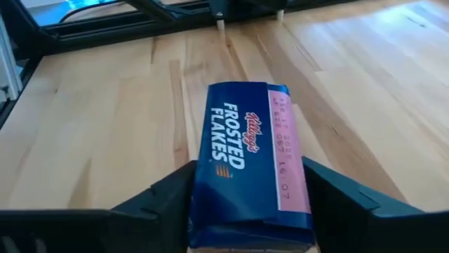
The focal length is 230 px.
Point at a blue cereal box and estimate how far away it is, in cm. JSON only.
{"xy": [250, 217], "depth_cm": 7.3}
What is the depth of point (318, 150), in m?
0.226
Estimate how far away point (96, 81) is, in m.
0.327
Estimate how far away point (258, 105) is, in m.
0.101
